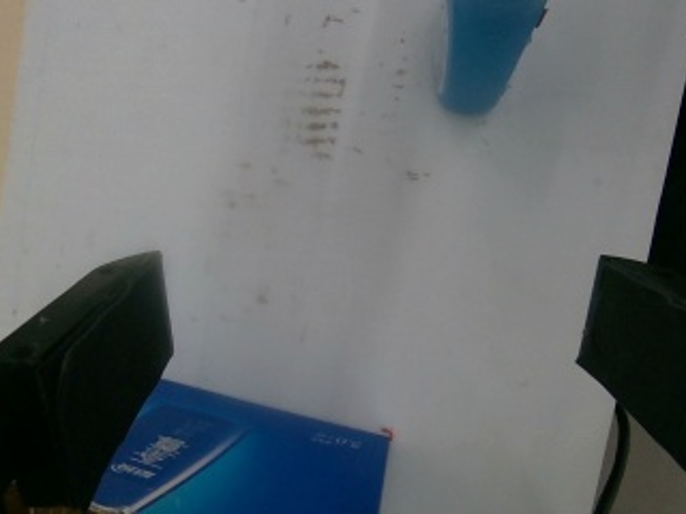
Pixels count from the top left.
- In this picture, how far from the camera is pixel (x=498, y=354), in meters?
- It's roughly 0.327 meters from the lens.
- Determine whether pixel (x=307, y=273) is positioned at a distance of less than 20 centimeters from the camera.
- No.
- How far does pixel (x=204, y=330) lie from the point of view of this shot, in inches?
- Around 14.2 inches.
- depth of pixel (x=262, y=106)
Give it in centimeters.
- I'd estimate 35.0 centimeters.
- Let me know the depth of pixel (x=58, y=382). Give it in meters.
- About 0.062 meters.
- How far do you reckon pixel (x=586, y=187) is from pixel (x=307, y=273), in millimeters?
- Somewhere around 201 millimeters.
